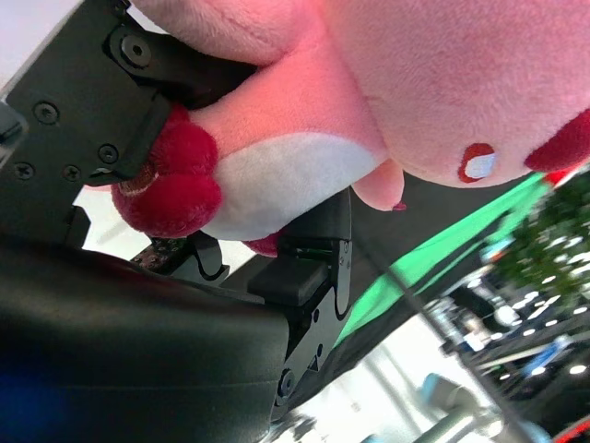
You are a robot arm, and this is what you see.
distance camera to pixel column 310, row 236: 5.0in
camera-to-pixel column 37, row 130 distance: 2.4in
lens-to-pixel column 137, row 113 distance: 2.9in
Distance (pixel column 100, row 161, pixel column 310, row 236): 2.9in
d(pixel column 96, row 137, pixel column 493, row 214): 40.6in
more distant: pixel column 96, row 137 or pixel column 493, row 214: Pixel column 493, row 214
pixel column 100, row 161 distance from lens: 2.7in
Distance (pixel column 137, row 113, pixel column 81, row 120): 0.4in
